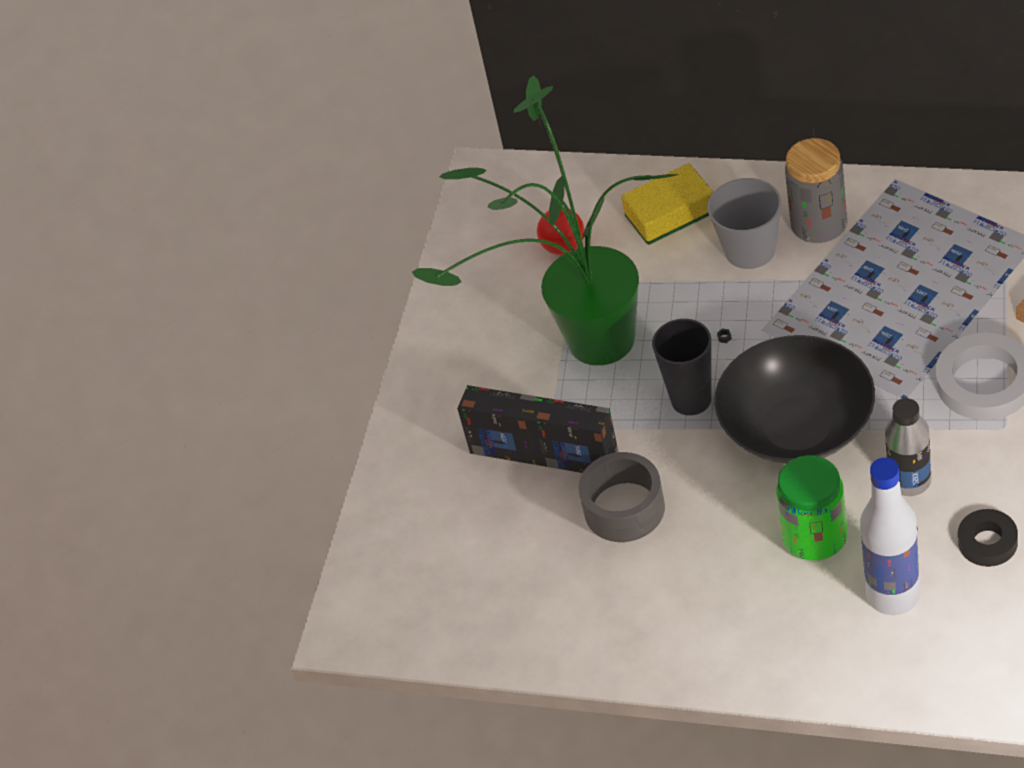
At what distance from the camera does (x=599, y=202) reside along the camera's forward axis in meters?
2.825

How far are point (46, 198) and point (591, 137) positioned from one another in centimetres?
152.0

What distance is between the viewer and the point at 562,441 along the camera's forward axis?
2864 mm

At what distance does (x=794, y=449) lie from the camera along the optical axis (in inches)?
112.98

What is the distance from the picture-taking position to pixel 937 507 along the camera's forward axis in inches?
109.84

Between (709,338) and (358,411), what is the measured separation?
1.418 metres

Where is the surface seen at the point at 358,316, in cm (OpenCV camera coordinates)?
(-27.3, -12.0, 432.4)

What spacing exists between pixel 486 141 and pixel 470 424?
5.669 feet

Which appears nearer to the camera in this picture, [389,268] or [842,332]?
[842,332]

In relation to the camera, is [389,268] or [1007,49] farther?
[389,268]

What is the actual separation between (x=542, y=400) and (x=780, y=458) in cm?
28.9

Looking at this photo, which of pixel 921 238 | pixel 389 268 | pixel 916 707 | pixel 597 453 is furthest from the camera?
pixel 389 268

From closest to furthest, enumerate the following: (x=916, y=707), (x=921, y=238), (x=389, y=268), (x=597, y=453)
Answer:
(x=916, y=707) → (x=597, y=453) → (x=921, y=238) → (x=389, y=268)

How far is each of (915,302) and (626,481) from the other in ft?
1.419

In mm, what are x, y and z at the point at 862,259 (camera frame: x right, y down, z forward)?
(438, -156, 3045)

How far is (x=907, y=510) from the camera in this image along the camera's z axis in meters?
2.598

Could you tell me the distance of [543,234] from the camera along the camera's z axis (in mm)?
3100

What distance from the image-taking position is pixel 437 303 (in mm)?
3114

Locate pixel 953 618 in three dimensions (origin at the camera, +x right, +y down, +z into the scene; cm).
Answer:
(48.8, 25.9, 269.2)

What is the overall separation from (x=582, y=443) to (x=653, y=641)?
0.260 m

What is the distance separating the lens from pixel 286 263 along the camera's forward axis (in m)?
4.435

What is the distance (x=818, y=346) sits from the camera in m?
2.908
